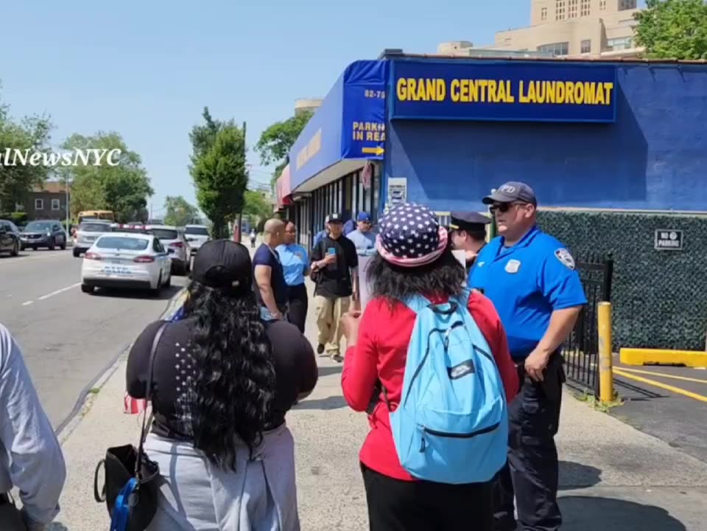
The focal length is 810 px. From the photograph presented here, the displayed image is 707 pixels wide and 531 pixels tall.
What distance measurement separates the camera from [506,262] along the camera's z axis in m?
4.40

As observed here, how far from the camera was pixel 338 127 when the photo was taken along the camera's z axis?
15.3m

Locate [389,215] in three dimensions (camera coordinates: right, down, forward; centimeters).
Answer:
(13, -19, 309)

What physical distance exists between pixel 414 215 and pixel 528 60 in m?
12.5

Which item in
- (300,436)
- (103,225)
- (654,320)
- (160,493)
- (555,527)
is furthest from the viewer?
(103,225)

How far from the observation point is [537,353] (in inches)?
163

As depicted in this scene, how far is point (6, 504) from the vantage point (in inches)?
94.0

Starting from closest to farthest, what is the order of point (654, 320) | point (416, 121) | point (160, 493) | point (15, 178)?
point (160, 493)
point (654, 320)
point (416, 121)
point (15, 178)

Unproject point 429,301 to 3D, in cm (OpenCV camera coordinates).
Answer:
(27, 13, 295)

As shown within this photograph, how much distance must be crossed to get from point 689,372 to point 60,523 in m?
8.77

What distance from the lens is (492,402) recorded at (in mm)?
2754

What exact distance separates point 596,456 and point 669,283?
20.5 feet

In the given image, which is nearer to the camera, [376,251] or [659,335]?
[376,251]

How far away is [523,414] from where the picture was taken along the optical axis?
430 centimetres

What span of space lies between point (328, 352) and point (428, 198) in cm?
539

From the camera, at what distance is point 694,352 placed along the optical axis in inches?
457

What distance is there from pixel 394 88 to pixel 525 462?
11.2 m

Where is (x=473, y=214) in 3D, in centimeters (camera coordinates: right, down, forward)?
(92, -39, 627)

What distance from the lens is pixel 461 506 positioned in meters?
2.87

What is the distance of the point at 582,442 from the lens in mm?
6899

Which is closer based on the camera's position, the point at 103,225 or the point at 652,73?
the point at 652,73

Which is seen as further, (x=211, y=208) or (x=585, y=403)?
(x=211, y=208)

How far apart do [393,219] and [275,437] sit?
904 millimetres
